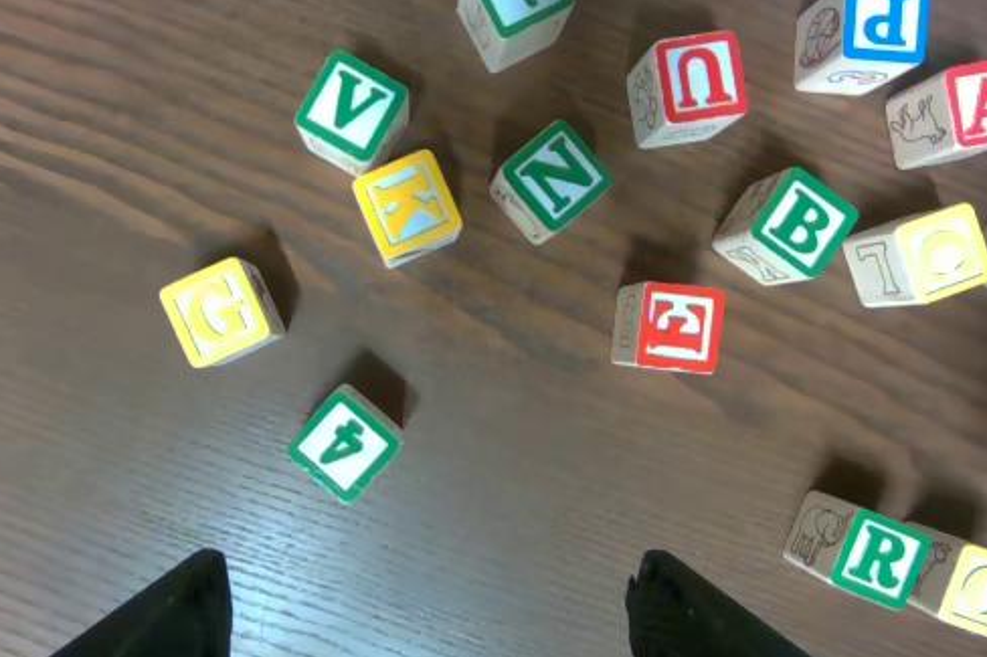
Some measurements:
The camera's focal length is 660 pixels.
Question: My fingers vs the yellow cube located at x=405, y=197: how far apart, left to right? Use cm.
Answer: 0.7 cm to the left.

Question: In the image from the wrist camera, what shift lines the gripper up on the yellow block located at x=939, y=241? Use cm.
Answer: 18.4 cm to the right and 0.7 cm up.

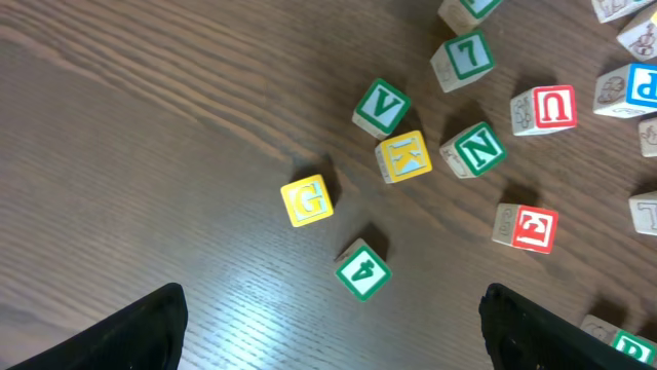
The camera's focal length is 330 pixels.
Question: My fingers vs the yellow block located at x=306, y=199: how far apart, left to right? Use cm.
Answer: 1.7 cm to the left.

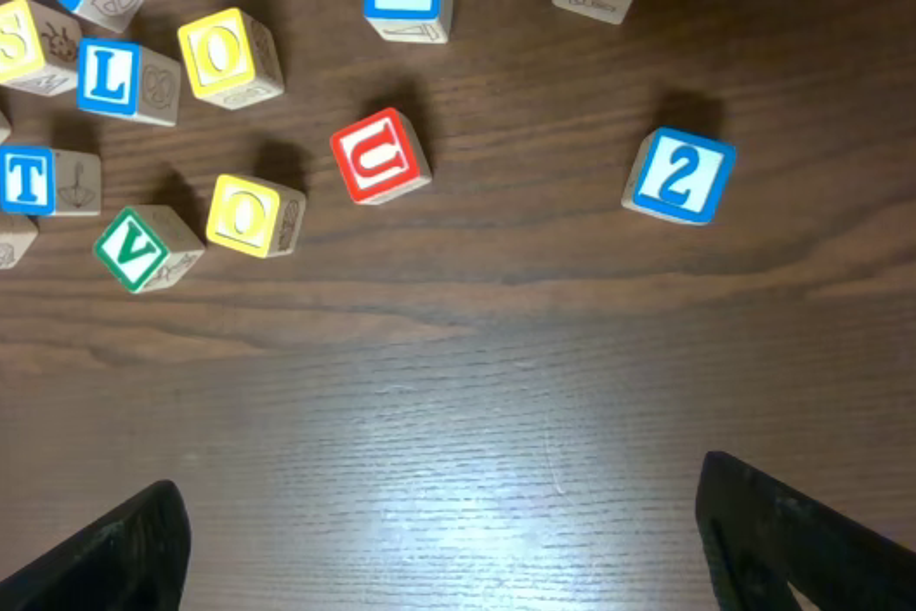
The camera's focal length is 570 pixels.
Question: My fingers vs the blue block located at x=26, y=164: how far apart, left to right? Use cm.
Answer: 18.5 cm to the left.

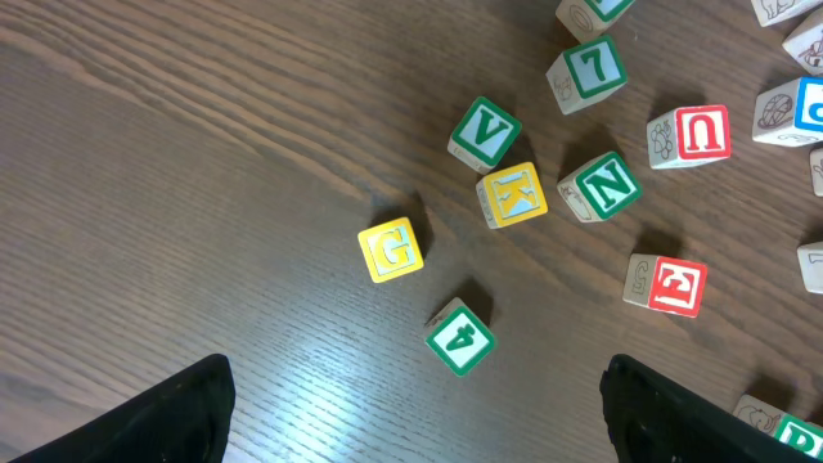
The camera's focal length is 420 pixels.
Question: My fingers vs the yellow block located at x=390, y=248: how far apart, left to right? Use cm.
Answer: 1.3 cm to the left.

